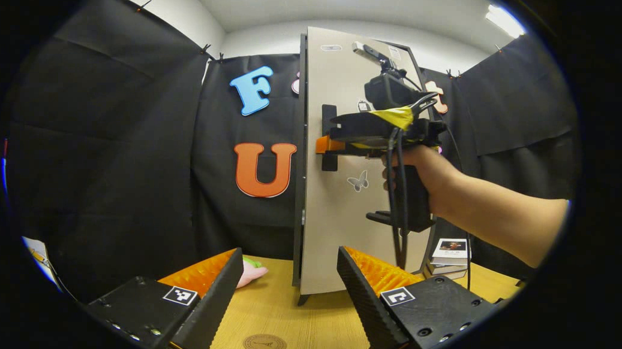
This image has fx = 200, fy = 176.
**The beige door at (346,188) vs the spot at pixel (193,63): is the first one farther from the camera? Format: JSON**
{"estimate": false}

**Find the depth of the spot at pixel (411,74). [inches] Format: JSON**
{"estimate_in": 17.6}

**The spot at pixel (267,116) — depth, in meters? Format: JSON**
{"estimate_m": 0.872}

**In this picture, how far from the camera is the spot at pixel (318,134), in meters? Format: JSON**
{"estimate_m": 0.398}

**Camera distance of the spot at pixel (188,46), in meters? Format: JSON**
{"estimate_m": 0.627}

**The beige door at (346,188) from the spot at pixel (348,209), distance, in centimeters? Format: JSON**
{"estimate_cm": 5.4}

